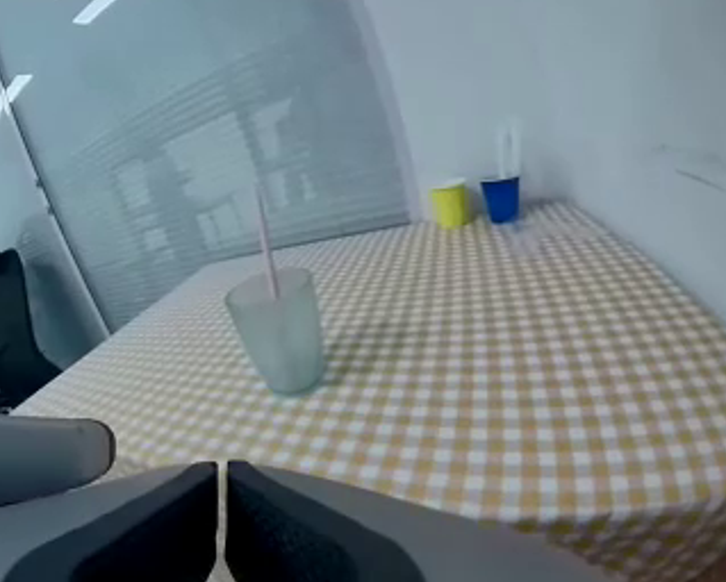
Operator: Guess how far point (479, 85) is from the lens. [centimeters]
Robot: ~59.7 centimeters.
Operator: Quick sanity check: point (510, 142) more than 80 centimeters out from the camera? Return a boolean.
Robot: False
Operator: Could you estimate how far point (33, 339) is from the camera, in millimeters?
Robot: ~842 millimeters.
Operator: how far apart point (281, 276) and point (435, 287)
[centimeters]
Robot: ~21.1 centimeters.
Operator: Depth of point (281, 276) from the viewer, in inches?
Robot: ~12.1 inches.
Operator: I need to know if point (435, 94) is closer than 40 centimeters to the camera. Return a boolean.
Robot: False
